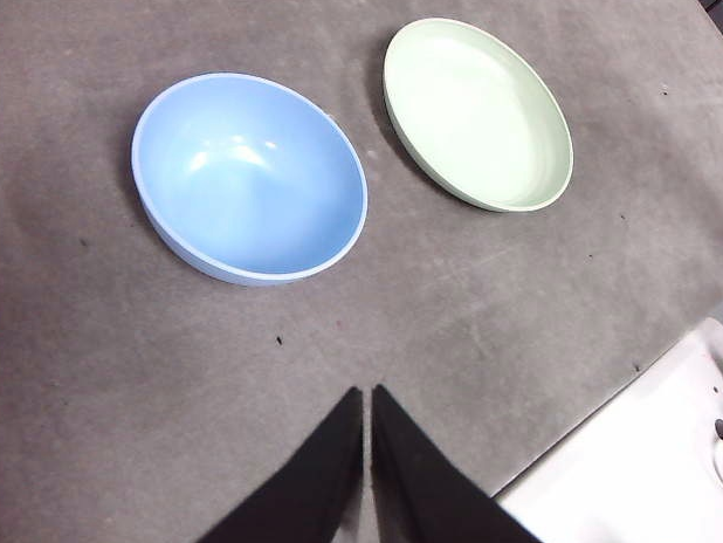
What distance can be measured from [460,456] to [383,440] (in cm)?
28.3

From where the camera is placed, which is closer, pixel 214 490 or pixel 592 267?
pixel 214 490

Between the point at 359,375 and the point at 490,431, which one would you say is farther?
the point at 490,431

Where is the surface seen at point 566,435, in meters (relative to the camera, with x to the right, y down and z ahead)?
(0.156, 0.125, 0.404)

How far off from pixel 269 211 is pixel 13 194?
0.466 ft

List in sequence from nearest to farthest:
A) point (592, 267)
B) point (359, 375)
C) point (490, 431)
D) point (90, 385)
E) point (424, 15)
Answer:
point (90, 385)
point (359, 375)
point (490, 431)
point (592, 267)
point (424, 15)

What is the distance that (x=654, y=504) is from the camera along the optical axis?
0.41 m

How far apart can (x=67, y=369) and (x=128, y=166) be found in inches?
5.06

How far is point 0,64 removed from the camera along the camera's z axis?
0.32 m

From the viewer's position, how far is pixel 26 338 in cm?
27.2

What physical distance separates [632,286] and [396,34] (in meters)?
0.32

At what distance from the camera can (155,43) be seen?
1.236 feet

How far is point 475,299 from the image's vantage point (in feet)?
1.36

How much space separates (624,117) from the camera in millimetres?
626

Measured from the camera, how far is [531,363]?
41.5 centimetres

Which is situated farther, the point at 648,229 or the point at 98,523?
the point at 648,229

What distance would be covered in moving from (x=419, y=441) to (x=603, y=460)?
14.86 inches

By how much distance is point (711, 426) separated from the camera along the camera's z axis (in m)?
0.48

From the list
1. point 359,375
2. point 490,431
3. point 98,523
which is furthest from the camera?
point 490,431

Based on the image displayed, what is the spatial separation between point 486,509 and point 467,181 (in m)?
0.41

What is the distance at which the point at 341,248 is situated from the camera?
1.035ft

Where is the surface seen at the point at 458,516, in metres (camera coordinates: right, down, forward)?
(0.013, 0.033, 0.072)

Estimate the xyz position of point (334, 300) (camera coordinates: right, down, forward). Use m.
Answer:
(-0.019, 0.020, 0.361)
